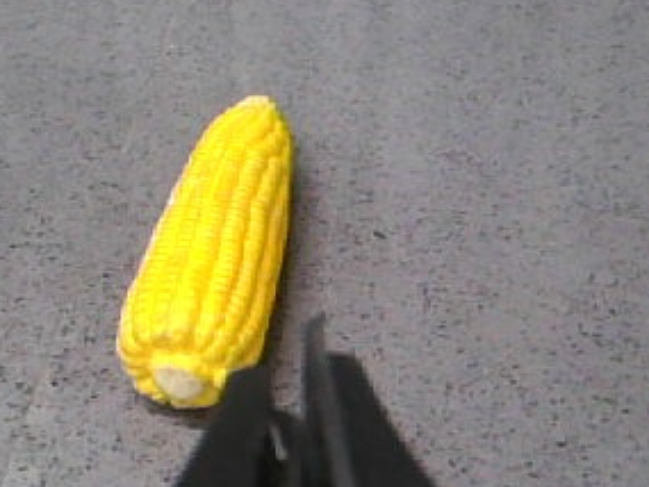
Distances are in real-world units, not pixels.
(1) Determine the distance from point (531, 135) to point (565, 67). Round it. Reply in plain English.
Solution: It's about 7 cm.
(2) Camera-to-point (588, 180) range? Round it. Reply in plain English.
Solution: It's 53 cm away.
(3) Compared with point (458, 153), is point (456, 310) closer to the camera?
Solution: yes
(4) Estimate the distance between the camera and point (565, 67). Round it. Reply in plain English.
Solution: It's about 61 cm away.
